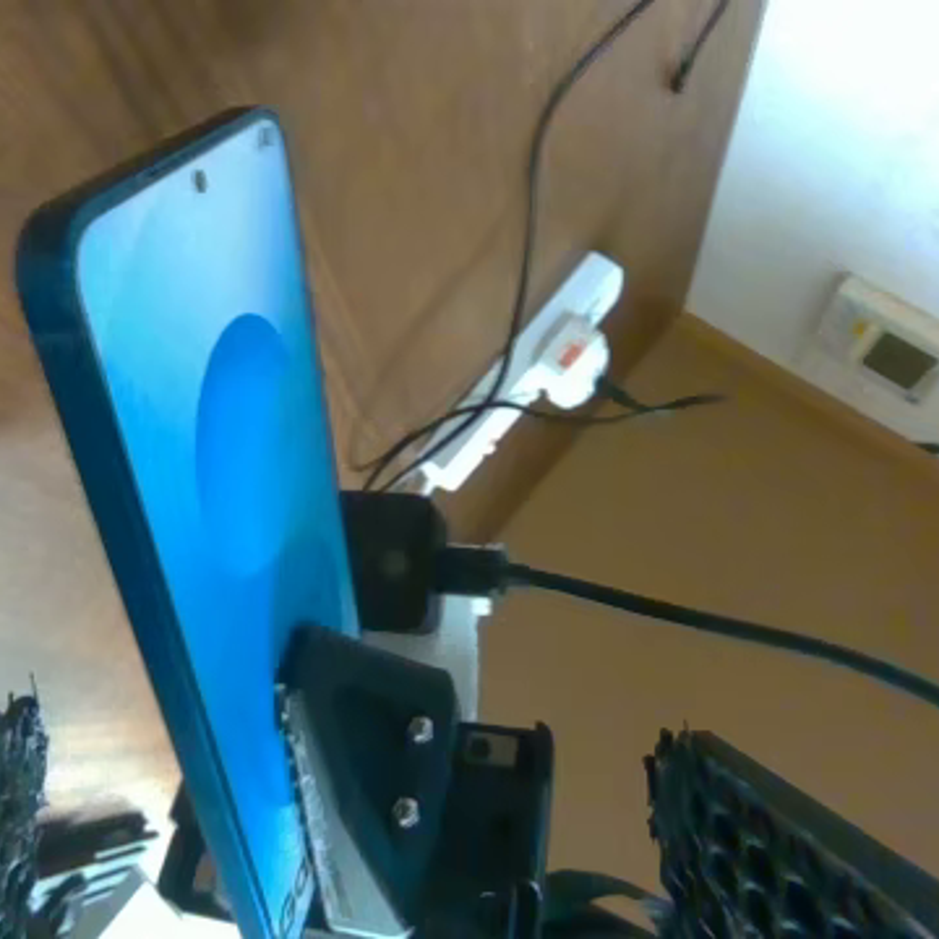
Operator question: how far should I jog the arm left/right and up/down to center on the phone?
In the plane at right angles to the fingers, the tool must move to align with the phone by 2.6 cm left and 4.9 cm up.
if the hand moves 7 cm straight ahead, does it still fall short of the phone
no
